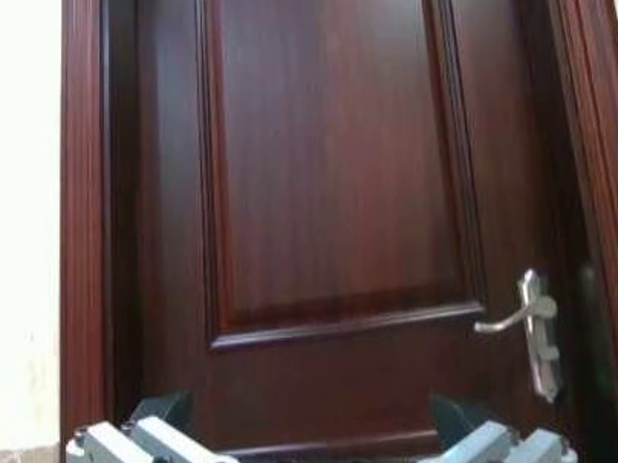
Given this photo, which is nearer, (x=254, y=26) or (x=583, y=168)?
(x=583, y=168)

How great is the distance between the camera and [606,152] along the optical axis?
0.70m

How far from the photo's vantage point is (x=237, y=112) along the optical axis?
888 millimetres

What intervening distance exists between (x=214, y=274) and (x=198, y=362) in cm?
11.4

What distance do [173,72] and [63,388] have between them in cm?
45.8

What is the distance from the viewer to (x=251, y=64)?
2.954 feet

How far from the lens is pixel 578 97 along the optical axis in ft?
2.37

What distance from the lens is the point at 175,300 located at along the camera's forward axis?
839mm

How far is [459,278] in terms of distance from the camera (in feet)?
2.62

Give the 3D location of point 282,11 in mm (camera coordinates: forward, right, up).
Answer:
(913, -51, 303)

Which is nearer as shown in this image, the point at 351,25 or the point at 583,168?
the point at 583,168

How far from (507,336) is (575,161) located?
217mm

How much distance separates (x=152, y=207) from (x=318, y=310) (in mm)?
327

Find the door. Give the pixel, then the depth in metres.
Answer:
(326, 142), 0.861 metres

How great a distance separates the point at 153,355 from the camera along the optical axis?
0.82 metres

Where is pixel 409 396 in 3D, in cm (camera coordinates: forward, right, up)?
(77.3, 15.3, -19.1)

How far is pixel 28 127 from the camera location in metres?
0.81
